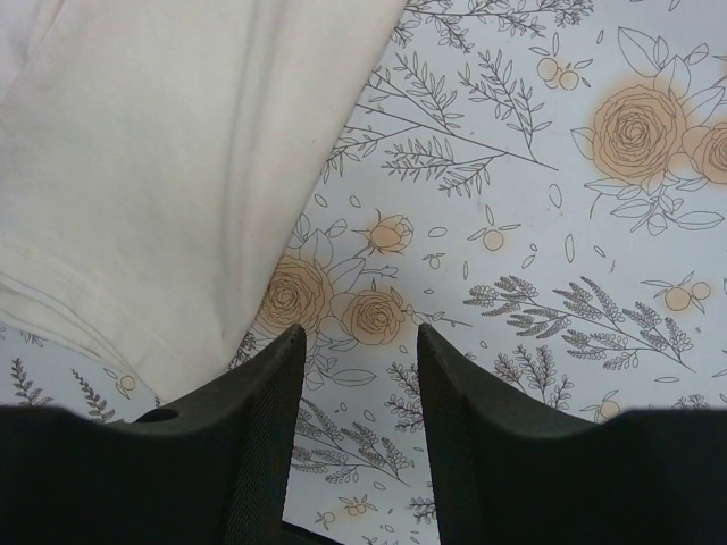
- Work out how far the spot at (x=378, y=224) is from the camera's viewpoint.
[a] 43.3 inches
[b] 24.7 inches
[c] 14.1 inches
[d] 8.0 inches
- [d] 8.0 inches
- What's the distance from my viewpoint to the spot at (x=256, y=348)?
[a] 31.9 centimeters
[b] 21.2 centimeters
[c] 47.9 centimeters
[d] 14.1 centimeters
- [b] 21.2 centimeters
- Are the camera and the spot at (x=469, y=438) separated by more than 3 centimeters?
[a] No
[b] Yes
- [b] Yes
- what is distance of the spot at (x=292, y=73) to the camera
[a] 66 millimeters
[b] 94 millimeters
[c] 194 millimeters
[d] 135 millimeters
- [c] 194 millimeters
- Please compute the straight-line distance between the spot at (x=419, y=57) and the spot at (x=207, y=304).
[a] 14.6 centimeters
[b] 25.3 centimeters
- [a] 14.6 centimeters
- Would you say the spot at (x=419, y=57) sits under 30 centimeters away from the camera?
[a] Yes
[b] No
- [a] Yes
